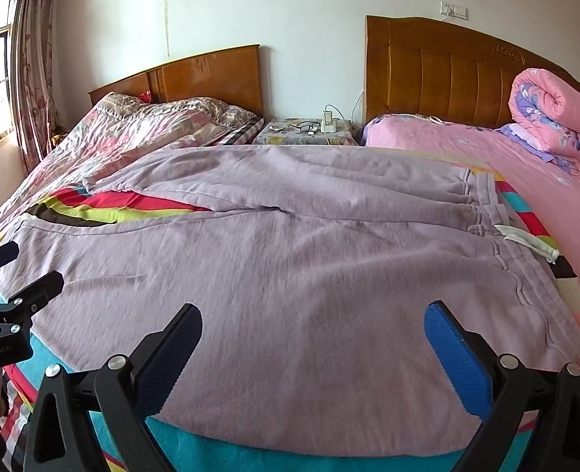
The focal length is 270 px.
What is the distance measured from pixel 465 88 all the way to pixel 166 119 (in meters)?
1.649

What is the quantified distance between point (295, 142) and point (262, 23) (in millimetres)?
817

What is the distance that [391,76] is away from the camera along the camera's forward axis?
114.6 cm

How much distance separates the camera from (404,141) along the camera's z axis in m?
0.864

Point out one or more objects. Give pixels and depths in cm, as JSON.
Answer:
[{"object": "waistband", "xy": [492, 209], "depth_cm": 29.3}, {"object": "pants", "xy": [312, 257], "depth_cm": 27.4}]

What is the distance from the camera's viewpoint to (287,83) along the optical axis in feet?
4.665

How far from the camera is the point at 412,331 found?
0.634 feet

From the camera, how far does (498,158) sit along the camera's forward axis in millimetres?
771

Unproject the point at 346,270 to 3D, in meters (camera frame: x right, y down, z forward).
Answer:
(0.054, 0.033, 0.252)

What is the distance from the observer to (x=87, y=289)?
259 millimetres

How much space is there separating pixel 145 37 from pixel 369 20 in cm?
148.1

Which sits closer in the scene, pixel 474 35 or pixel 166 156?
pixel 166 156

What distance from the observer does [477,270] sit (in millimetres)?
223

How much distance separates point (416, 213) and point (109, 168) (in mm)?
1112

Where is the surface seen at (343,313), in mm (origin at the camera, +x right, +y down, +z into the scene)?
(45, 66, 217)

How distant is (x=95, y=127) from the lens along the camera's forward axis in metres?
1.307

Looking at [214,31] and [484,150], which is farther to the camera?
[214,31]

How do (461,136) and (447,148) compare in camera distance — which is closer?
(447,148)
